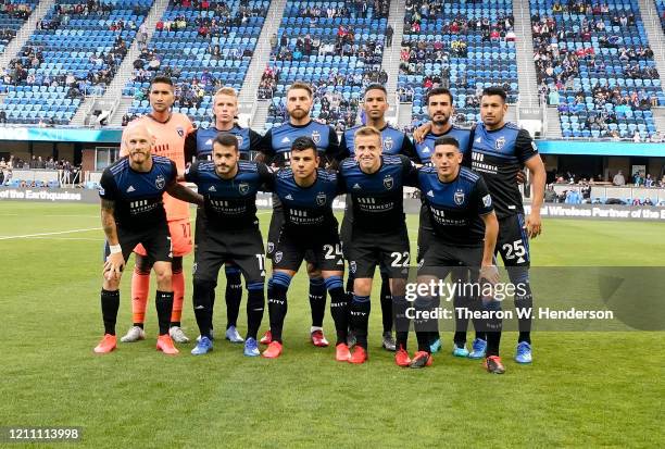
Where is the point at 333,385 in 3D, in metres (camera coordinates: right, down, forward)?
(0.00, 1.17, 6.09)

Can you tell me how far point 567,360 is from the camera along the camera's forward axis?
283 inches

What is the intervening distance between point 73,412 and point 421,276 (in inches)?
122

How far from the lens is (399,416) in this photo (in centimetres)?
527

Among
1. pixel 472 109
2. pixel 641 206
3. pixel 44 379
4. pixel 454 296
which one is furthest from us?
pixel 472 109

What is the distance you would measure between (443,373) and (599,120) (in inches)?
1432

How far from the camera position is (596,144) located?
38.2m

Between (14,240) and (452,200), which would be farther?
(14,240)

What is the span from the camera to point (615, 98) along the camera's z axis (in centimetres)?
4212

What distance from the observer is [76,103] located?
4397 cm

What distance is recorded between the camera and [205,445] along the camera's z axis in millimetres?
4648

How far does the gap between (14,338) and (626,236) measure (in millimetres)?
20342

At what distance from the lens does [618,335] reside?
27.7 feet

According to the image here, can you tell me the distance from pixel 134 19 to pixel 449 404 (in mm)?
48936

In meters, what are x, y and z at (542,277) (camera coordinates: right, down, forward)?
(1.84, 0.47, 7.32)

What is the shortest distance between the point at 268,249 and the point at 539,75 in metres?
38.8

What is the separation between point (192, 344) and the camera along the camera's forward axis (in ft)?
25.4

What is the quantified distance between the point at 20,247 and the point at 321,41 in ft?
112

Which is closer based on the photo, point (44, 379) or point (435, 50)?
point (44, 379)

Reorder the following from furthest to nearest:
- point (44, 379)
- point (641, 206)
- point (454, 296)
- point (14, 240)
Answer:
point (641, 206) > point (14, 240) > point (454, 296) > point (44, 379)

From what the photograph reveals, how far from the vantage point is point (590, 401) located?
576 cm

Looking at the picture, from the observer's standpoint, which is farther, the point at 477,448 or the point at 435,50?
the point at 435,50

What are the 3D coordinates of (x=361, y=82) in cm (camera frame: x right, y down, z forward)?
(153, -755, 4431)
